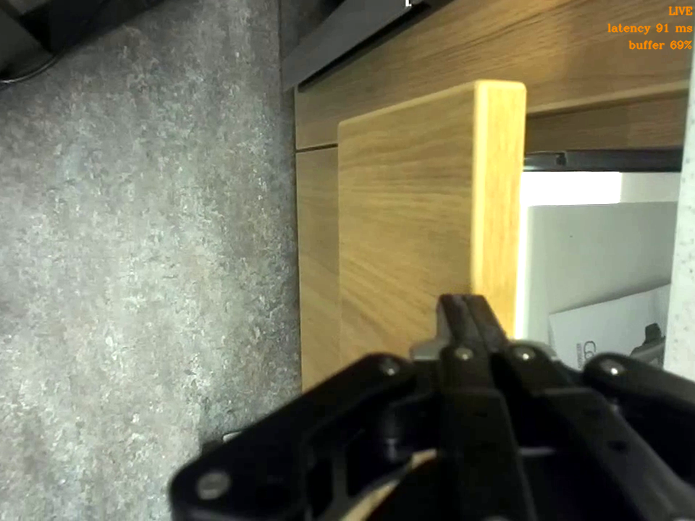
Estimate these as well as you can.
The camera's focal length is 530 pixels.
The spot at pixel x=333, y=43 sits 56.5 cm from the camera.
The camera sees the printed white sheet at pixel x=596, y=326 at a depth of 33.1 cm.
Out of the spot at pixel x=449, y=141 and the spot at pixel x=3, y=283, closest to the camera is the spot at pixel x=449, y=141.
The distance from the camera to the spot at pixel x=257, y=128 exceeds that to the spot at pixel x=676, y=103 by 74.7 cm.
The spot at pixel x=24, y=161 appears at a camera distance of 88.1 cm.
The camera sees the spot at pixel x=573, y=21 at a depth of 26.4 cm.
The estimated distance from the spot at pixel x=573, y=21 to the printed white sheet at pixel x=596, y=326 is 18.1 cm.
